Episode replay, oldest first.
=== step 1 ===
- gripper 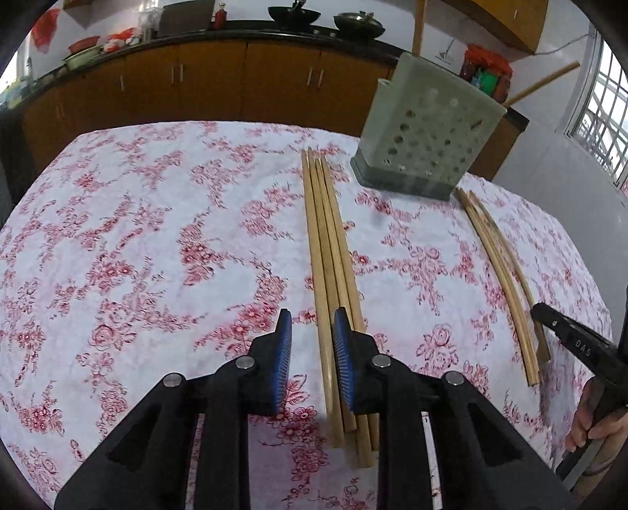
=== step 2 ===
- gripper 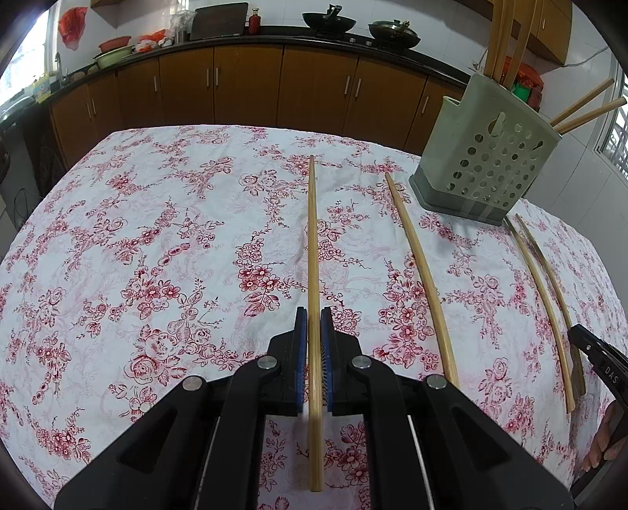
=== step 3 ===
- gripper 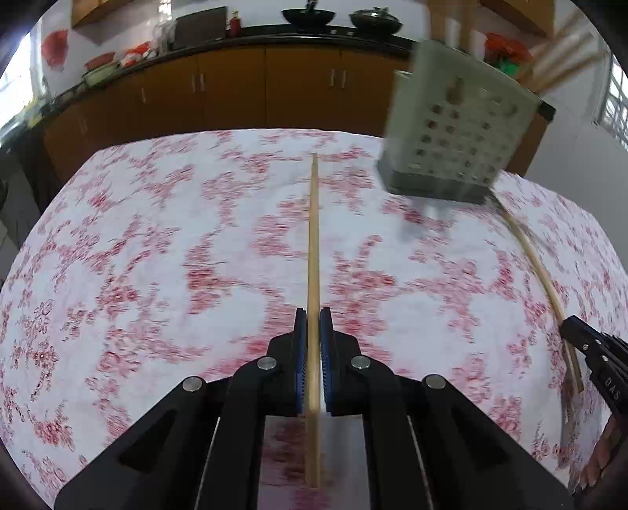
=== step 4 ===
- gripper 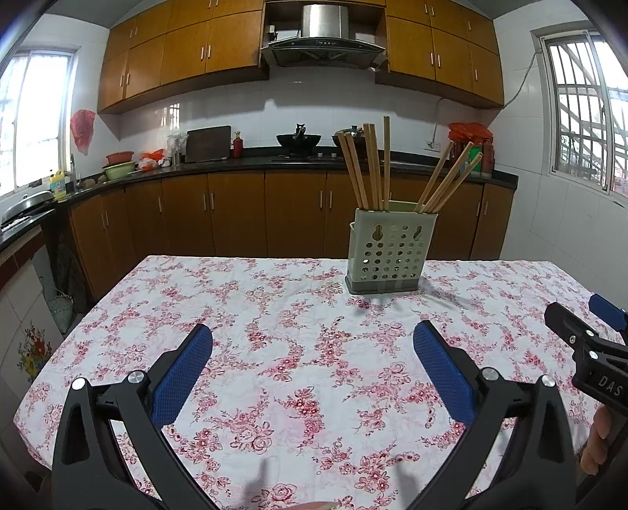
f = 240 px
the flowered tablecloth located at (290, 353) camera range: 278 millimetres
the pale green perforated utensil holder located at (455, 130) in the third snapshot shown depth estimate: 158 millimetres
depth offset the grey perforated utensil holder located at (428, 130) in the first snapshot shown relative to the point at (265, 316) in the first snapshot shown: 53 millimetres
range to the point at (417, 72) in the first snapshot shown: 141 millimetres
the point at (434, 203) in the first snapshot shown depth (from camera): 262 millimetres
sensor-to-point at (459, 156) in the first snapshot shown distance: 217 millimetres
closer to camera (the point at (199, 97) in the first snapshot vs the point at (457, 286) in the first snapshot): The point at (457, 286) in the first snapshot
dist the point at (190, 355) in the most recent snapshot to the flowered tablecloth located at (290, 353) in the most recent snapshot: 206 millimetres
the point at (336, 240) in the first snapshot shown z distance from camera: 179 millimetres
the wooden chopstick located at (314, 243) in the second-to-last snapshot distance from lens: 161 millimetres
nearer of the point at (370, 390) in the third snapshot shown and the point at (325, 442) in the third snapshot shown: The point at (370, 390) in the third snapshot shown
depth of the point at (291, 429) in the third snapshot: 95 millimetres
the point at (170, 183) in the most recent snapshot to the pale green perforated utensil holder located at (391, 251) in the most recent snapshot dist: 1592 millimetres
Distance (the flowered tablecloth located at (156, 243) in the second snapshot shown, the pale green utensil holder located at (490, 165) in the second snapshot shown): 292 millimetres
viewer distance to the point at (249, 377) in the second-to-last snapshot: 68 millimetres
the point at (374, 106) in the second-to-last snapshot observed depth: 1121 millimetres
